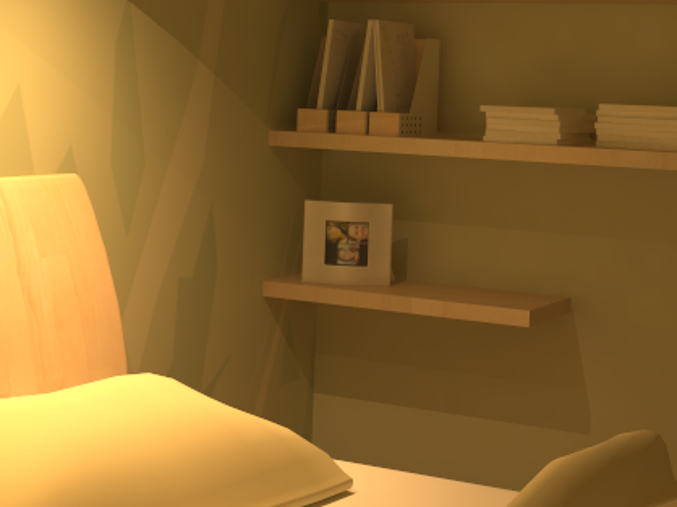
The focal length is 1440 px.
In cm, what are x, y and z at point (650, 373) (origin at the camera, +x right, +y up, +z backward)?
(79, -30, -366)

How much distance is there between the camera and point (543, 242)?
3.77 m

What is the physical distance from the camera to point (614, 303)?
3.69 m

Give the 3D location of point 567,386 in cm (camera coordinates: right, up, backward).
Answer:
(60, -34, -377)

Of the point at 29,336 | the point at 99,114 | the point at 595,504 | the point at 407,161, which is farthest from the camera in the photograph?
the point at 407,161

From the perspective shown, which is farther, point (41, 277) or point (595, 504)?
point (41, 277)

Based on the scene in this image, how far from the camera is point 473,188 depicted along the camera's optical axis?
385 centimetres

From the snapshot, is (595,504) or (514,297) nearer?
(595,504)

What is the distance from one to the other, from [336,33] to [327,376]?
0.99 metres

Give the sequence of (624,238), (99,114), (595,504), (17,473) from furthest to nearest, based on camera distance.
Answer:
1. (624,238)
2. (99,114)
3. (595,504)
4. (17,473)

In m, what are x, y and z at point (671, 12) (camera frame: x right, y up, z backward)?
(0.83, 0.60, -3.55)

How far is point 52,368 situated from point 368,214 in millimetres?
1218

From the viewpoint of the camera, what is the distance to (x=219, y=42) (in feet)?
11.6

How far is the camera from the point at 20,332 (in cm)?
272

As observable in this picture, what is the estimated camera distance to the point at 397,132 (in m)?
3.64

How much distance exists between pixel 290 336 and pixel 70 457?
1.84 m

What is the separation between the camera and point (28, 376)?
273 centimetres

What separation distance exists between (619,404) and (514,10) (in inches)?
41.5

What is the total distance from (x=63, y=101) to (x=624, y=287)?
4.97 ft

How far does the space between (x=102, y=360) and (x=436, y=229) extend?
1.26 meters

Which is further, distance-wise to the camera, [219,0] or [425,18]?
[425,18]

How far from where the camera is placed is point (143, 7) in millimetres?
3248

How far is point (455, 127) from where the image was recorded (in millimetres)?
3857
